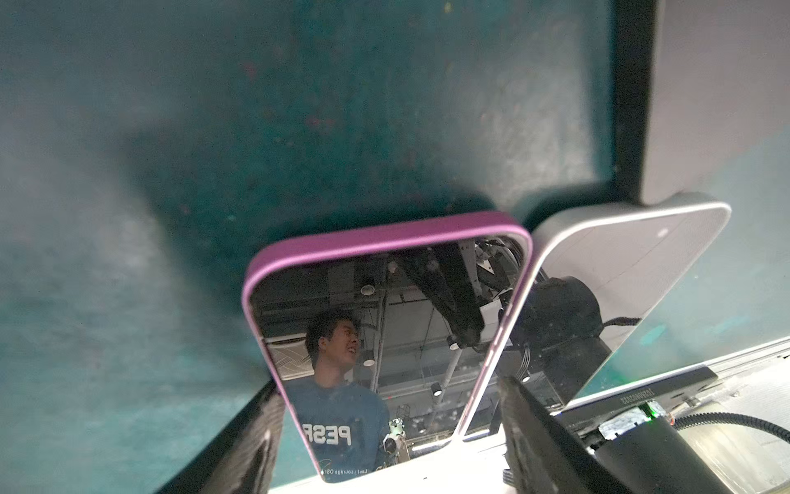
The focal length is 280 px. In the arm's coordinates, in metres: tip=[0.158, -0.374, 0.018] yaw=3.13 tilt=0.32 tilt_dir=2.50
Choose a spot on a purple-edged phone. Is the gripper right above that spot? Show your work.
Purple-edged phone: pixel (385, 342)
Going straight down, the gripper lands at: (385, 384)
Offset right in the image ≈ 0.000 m
Offset up in the image ≈ 0.025 m
Image right, in the arm's axes = (cos(yaw), sin(yaw)) = (cos(3.13), sin(3.13)) = (-1.000, 0.012)
Image up, in the arm's axes = (-sin(yaw), cos(yaw)) = (-0.012, -1.000)
Move = offset right × image right + offset up × image up = 0.000 × (-1.000, 0.012) + 0.025 × (-0.012, -1.000) = (0.000, -0.025) m
Target = tip + move = (0.158, -0.374) + (0.000, -0.025) = (0.158, -0.399) m
Distance to move = √(0.000² + (-0.025)²) = 0.025 m
Lined up (within 0.02 m)? 0.025 ≥ 0.02, so no
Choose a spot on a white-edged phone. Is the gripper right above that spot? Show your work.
White-edged phone: pixel (619, 264)
Going straight down, the gripper lands at: (385, 384)
Offset right in the image ≈ 0.081 m
Offset up in the image ≈ 0.035 m
Image right, in the arm's axes = (cos(yaw), sin(yaw)) = (cos(3.13), sin(3.13)) = (-1.000, 0.012)
Image up, in the arm's axes = (-sin(yaw), cos(yaw)) = (-0.012, -1.000)
Move = offset right × image right + offset up × image up = 0.081 × (-1.000, 0.012) + 0.035 × (-0.012, -1.000) = (-0.081, -0.034) m
Target = tip + move = (0.158, -0.374) + (-0.081, -0.034) = (0.077, -0.408) m
Distance to move = √((-0.081)² + (-0.034)²) = 0.088 m
Lined up (within 0.02 m)? 0.088 ≥ 0.02, so no
